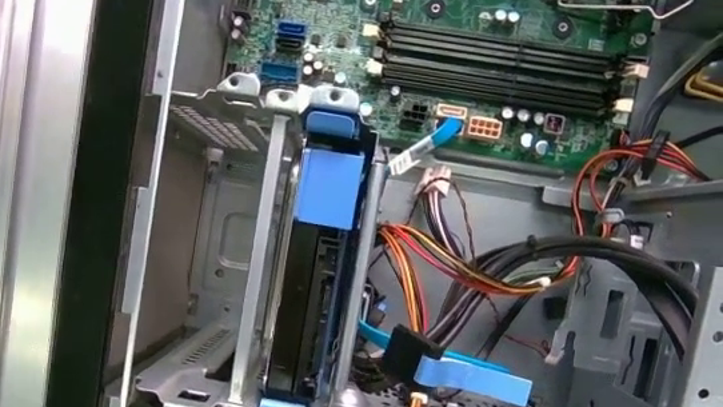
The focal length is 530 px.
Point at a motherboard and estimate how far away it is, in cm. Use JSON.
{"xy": [439, 32], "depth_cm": 30.7}
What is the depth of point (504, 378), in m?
0.15
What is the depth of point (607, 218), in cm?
28.4
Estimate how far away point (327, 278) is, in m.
0.19
